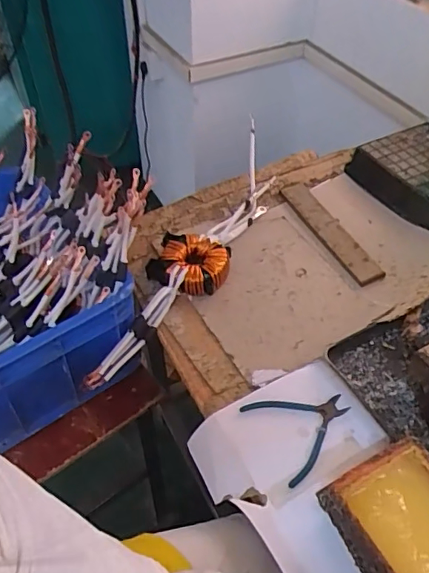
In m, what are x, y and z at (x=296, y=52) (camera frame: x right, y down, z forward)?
(0.245, -0.694, 1.520)

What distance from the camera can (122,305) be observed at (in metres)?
0.766

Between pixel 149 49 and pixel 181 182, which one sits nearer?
pixel 149 49

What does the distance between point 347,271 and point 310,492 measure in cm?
43.3

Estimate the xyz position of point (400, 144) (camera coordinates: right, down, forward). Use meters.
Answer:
(0.404, -0.306, 1.098)

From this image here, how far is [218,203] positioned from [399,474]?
0.636 meters

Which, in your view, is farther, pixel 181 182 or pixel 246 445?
pixel 181 182

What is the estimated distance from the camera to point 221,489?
63.9 cm

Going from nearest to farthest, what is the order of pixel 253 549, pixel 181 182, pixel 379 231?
pixel 253 549 → pixel 379 231 → pixel 181 182

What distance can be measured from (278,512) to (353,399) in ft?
0.639

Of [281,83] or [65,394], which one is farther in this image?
[281,83]

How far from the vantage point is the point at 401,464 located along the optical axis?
590mm

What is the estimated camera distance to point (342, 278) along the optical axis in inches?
35.85

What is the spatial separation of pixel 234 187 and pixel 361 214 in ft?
0.893

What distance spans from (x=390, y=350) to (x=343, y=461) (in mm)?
204

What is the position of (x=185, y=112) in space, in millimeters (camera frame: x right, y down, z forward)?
(-85, -515, 1521)

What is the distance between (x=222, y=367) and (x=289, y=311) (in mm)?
164

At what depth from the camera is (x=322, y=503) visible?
612 mm

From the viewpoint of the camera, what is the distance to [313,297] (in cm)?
88.3

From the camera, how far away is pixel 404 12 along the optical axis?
1291 mm

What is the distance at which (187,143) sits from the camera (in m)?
1.644

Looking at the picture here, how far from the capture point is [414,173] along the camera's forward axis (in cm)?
103.6

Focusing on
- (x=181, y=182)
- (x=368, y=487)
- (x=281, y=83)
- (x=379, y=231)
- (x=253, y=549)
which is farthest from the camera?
(x=181, y=182)
